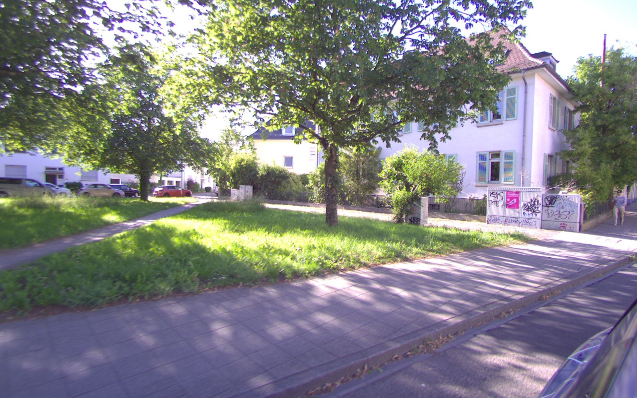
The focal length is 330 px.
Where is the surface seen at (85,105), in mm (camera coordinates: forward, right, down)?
(11591, -8063, -3047)

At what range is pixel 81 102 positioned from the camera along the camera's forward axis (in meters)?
10.8

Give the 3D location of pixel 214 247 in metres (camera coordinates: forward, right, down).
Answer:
(6.54, -1.98, 1.00)

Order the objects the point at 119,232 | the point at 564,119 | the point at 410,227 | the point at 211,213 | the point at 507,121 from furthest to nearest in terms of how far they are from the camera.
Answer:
the point at 564,119, the point at 507,121, the point at 211,213, the point at 410,227, the point at 119,232

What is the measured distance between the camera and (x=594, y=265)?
6716 millimetres

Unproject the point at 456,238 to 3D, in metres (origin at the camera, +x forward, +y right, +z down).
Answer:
(8.79, 3.81, 1.12)

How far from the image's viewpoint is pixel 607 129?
19.3m

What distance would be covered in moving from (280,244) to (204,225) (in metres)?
4.47

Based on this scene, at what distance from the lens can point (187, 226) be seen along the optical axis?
9.51m

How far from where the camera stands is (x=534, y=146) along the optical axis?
55.8 feet

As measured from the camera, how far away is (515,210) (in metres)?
13.6

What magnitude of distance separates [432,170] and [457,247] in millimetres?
4096

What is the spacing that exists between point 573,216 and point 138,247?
14.4 m

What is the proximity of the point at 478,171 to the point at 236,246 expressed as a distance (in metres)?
16.8

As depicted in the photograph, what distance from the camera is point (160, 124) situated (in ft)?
73.6

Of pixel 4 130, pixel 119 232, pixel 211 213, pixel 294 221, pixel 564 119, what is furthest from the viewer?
pixel 564 119

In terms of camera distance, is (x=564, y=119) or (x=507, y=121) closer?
(x=507, y=121)

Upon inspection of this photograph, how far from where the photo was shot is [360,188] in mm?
23201

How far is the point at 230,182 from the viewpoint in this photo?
32898 mm

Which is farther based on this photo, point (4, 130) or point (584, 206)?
point (4, 130)

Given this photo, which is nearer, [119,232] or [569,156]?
[119,232]

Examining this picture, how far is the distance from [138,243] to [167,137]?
21656 mm

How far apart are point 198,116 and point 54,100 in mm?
5065
